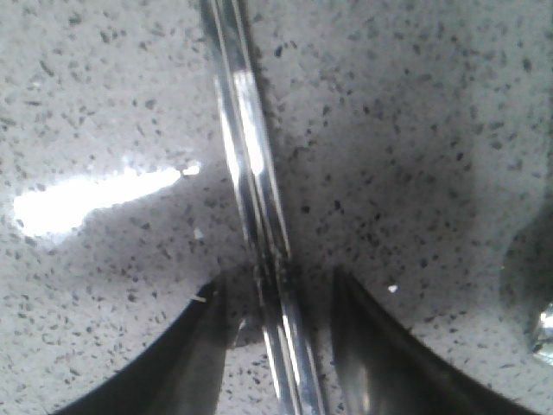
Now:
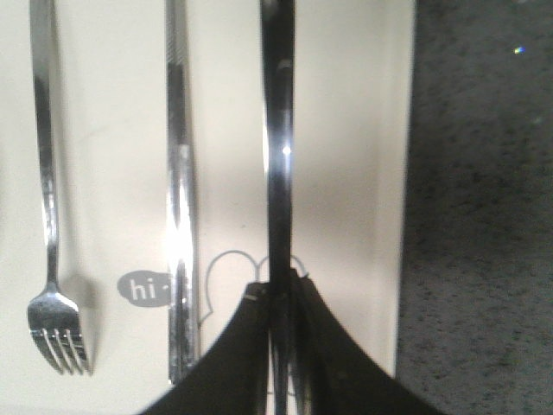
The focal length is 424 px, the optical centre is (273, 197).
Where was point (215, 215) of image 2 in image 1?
out of view
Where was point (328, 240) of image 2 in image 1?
out of view
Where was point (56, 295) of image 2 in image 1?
out of view
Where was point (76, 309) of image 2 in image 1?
out of view
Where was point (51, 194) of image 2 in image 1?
out of view
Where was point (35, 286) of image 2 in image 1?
out of view
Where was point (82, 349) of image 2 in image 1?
out of view
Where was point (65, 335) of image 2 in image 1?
out of view
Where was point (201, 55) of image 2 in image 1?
out of view
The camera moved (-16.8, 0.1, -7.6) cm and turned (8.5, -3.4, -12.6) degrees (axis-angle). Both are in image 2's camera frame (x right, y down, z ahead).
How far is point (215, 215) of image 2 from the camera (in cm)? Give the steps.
Match in image 1: out of view, so can't triangulate
Estimated depth ≈ 19.6 cm
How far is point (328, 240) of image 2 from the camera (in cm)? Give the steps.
Match in image 1: out of view, so can't triangulate
Estimated depth ≈ 19.5 cm
